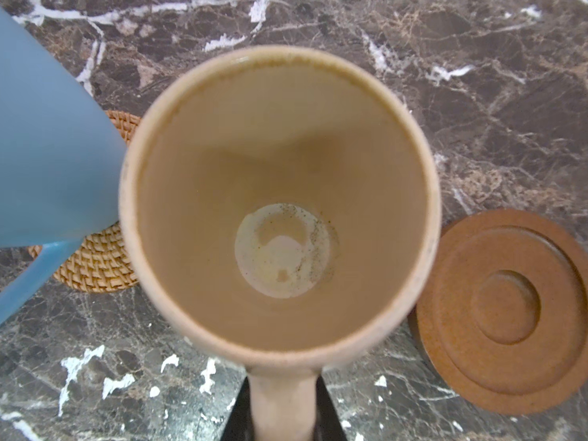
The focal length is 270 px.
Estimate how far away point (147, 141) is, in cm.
7.3
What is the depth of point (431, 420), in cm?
16.0
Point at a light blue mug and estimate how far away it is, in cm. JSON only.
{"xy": [14, 145], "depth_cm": 7.8}
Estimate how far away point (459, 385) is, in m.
0.151
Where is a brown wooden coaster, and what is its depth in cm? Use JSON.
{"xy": [513, 309], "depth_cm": 15.8}
